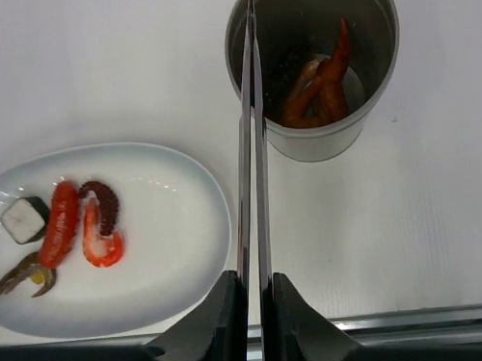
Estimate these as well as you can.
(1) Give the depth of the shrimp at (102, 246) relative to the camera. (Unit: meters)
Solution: approx. 0.400 m
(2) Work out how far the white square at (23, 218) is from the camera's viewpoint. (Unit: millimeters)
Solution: approx. 393 mm
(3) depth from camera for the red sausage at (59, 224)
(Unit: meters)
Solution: approx. 0.390 m
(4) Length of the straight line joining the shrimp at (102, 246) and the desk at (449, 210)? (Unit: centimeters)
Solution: approx. 35.4 cm
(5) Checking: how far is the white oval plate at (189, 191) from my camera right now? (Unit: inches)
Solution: approx. 15.1 in
